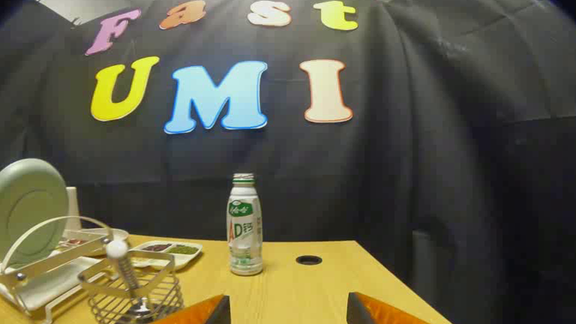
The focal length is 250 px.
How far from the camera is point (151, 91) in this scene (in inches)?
30.29

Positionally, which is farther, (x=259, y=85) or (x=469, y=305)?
(x=259, y=85)

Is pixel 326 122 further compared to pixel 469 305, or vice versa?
pixel 326 122

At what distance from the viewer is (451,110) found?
656mm

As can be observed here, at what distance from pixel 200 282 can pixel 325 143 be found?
595 millimetres

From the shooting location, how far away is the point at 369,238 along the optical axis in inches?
29.26

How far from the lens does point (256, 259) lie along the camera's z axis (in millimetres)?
387

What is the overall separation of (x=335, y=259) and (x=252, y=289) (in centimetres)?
21.6

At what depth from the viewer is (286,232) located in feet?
2.382

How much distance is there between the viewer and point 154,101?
764 millimetres

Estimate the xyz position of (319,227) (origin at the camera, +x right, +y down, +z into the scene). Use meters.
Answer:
(0.100, 0.233, 0.736)

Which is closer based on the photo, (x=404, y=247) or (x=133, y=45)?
(x=404, y=247)

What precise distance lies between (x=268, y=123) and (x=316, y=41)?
1.479 ft

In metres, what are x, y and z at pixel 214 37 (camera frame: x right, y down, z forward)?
(-0.285, -0.584, 0.829)

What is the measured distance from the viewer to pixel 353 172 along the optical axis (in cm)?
77.2

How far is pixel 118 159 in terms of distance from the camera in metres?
0.719

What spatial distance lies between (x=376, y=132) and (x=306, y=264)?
559 millimetres

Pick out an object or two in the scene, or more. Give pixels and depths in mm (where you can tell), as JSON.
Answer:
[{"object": "white dish rack", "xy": [31, 275]}, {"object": "small white tray", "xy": [166, 251]}, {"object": "pale green plate", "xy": [22, 211]}, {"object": "spoon", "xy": [121, 263]}, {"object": "wire basket", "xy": [134, 300]}, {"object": "white drink bottle", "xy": [244, 226], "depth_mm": 385}]
